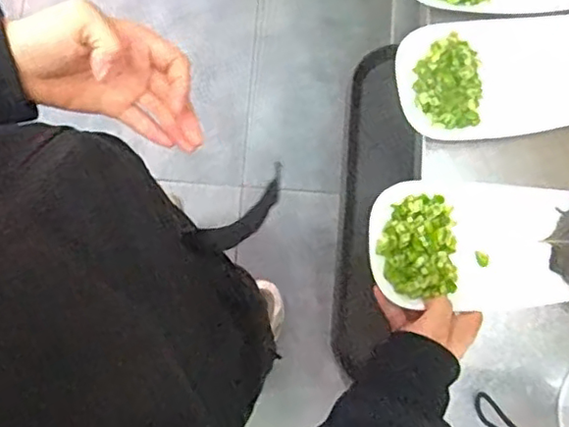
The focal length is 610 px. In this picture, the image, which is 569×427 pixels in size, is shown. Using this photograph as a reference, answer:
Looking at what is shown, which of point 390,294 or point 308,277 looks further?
point 308,277

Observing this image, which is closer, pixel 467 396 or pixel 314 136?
pixel 467 396

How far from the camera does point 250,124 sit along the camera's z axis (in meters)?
1.464

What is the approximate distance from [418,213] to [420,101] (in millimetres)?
126

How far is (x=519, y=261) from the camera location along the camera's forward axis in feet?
2.039

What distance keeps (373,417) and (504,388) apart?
212 millimetres

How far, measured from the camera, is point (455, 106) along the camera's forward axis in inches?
24.90

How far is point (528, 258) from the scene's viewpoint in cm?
62.2

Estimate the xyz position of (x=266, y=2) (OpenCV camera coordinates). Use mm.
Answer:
(-47, -531, 1514)

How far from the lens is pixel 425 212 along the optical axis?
59.0 cm

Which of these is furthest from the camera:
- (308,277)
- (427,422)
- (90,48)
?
(308,277)

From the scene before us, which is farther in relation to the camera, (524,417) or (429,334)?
(524,417)

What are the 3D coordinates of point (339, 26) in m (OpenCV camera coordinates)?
(0.134, -0.457, 1.473)

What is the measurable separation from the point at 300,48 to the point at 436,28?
0.866 m

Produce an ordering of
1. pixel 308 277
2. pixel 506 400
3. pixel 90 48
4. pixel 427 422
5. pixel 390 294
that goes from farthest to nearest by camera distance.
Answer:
pixel 308 277
pixel 506 400
pixel 390 294
pixel 427 422
pixel 90 48

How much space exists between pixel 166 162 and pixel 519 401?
952 millimetres

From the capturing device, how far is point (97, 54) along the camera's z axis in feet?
1.343

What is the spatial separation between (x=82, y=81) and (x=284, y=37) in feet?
3.630

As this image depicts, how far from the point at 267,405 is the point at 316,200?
46.9 centimetres

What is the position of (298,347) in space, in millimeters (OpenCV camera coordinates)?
(31, 300, 1370)

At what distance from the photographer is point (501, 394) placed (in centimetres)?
63.8

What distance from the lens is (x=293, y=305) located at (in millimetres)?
1388

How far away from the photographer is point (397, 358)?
0.528m
